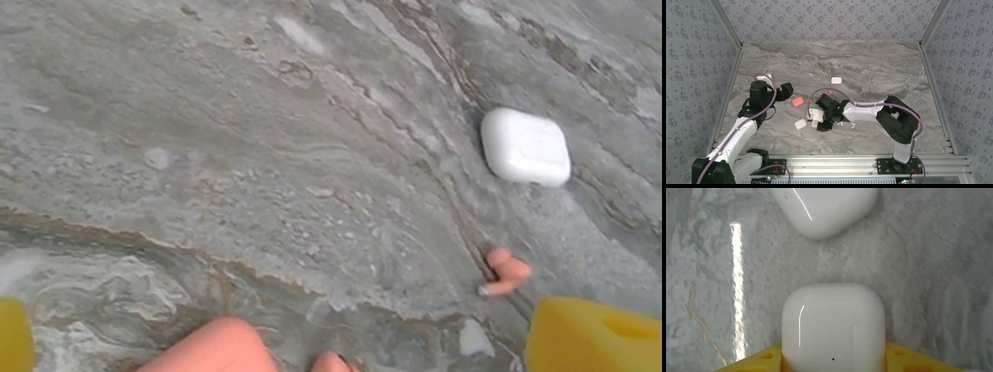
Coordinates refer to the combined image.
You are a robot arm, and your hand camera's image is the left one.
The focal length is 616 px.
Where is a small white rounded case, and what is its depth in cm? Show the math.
Position in the image: (524, 145)
Endpoints: (521, 182), (530, 115)
Span in the image = sqrt((530 - 521)^2 + (182 - 115)^2) = 68 px
Physical span ≈ 4.1 cm
Distance = focal length * physical span / span in the image = 616 * 4.1 / 68 = 37.1 cm
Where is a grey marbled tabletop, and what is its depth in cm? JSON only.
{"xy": [154, 7], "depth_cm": 30.2}
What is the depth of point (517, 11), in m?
0.45
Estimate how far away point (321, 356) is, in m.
0.25
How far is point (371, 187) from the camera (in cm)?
31.3
